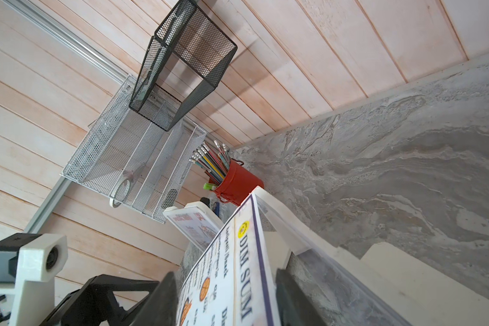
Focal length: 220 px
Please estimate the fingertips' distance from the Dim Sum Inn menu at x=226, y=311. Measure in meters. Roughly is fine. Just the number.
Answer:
0.02
